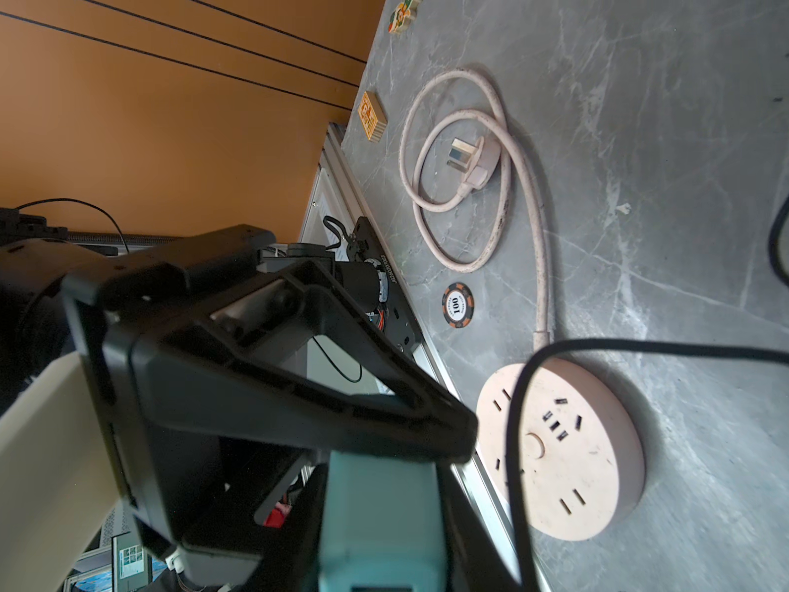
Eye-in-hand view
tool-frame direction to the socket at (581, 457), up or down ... down
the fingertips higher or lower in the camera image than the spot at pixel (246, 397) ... lower
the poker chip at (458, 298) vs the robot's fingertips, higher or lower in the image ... higher
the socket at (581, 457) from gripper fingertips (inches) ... 6.1
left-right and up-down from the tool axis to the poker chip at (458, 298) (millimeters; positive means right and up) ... 71, -59
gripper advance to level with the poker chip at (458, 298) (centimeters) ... 21.5
